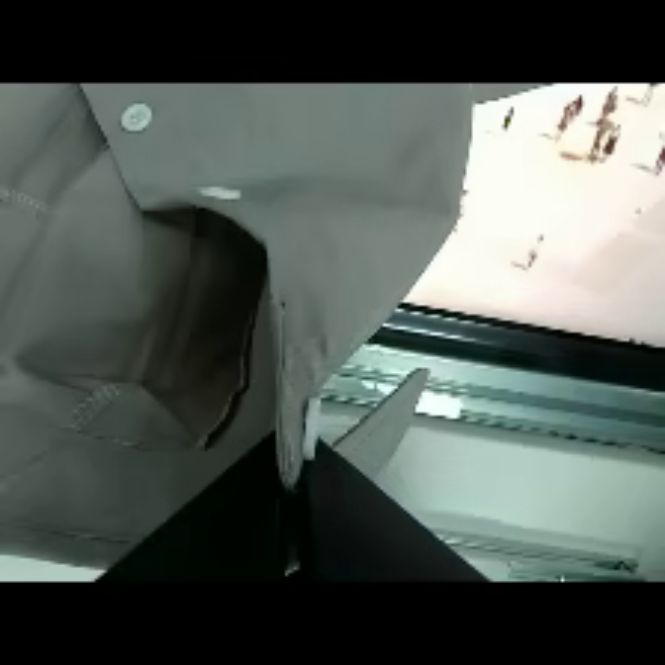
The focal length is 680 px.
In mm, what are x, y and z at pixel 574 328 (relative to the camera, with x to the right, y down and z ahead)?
(155, -22, 370)

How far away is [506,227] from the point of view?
0.35 m

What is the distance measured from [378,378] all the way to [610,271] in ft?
0.43

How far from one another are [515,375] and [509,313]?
0.126ft

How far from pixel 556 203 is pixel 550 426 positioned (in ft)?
0.43

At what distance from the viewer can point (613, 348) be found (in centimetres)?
37.4

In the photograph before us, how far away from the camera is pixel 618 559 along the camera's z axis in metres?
0.44

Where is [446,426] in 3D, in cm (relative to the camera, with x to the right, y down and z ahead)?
(9.3, 3.3, 40.0)

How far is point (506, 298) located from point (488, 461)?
0.11m

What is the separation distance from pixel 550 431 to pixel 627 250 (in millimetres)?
111

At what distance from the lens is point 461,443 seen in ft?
1.33

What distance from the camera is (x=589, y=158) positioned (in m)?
0.33

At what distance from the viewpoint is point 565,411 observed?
393 millimetres

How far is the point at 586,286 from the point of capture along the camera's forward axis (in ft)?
1.18

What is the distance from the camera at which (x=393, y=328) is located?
1.217 ft

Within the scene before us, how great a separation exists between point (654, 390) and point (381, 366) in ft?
0.51

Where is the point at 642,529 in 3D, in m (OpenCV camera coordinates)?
(0.224, 0.102, 0.433)

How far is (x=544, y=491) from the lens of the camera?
16.55 inches
